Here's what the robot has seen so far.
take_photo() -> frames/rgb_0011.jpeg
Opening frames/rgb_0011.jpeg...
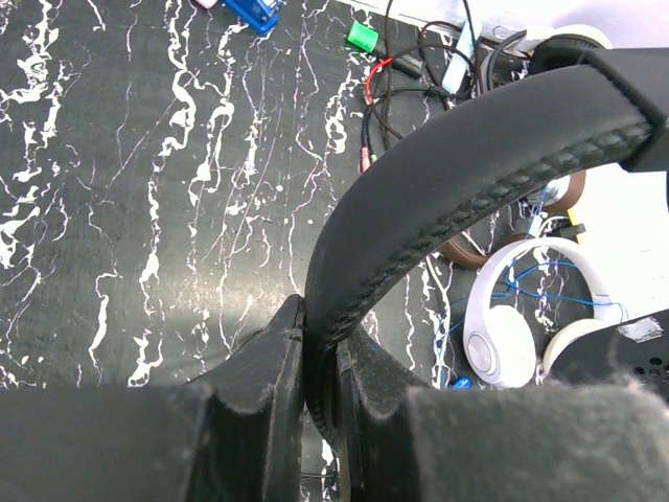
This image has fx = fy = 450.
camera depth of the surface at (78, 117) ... 42.7 cm
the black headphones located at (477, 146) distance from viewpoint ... 8.3 cm
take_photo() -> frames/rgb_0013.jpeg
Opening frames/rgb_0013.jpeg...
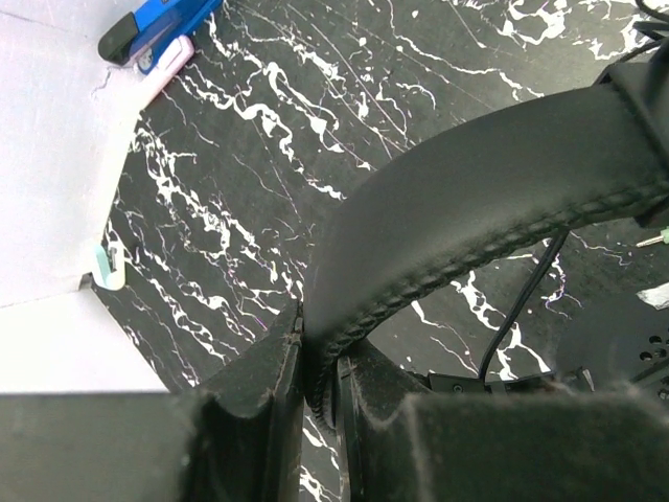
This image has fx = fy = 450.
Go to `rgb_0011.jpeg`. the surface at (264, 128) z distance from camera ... 49.5 cm
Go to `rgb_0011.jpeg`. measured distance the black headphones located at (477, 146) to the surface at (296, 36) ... 50.9 cm
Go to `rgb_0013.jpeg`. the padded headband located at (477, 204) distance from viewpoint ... 7.6 cm
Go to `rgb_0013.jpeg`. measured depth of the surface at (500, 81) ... 32.4 cm
